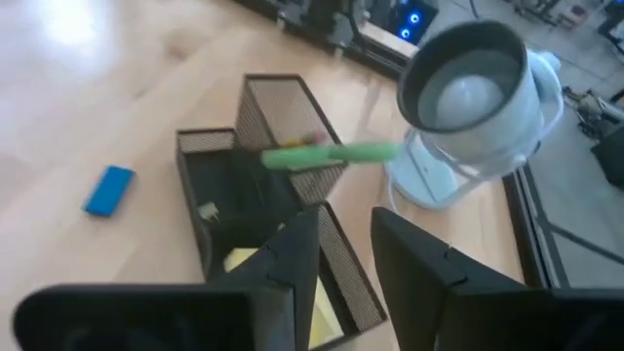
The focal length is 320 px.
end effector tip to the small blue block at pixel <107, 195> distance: 22.9 centimetres.
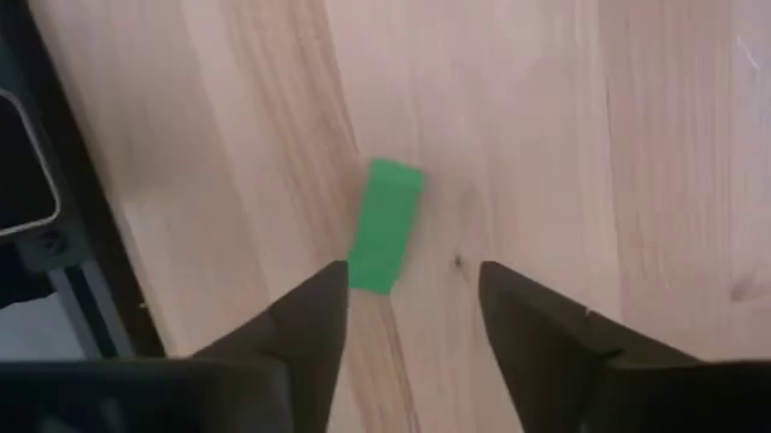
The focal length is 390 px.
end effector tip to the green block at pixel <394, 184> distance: 4.5 centimetres.
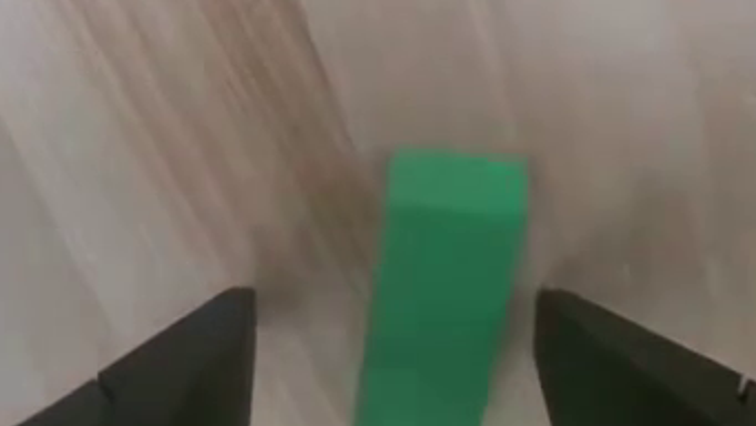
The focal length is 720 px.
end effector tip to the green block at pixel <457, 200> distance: 2.8 centimetres.
